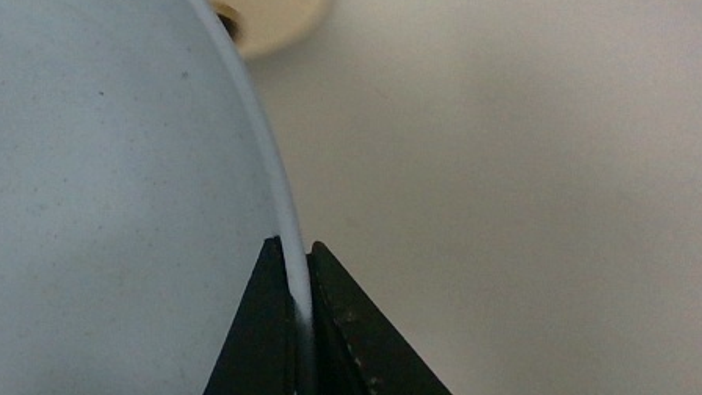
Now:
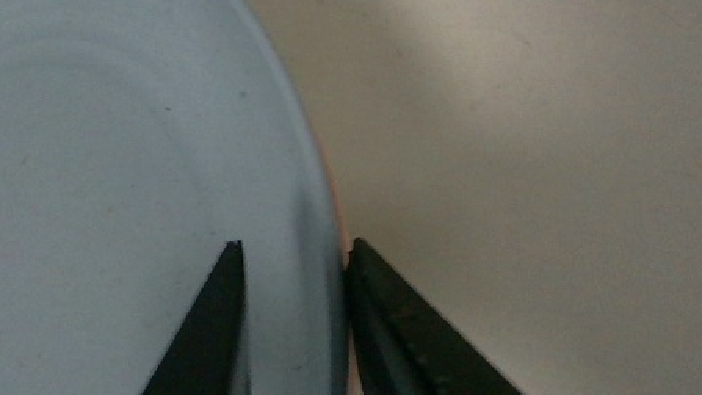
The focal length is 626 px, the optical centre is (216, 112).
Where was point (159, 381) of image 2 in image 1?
on the gripper
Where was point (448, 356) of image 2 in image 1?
on the gripper
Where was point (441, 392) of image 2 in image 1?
on the gripper
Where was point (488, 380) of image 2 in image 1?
on the gripper
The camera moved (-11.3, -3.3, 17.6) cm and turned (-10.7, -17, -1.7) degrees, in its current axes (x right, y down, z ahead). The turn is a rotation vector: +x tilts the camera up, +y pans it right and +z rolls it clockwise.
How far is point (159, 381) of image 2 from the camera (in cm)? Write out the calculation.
In image 1: it moves with the camera, so can't triangulate
Depth by eye ≈ 7.0 cm
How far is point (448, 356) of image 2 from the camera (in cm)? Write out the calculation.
In image 1: it moves with the camera, so can't triangulate
Depth by eye ≈ 7.2 cm
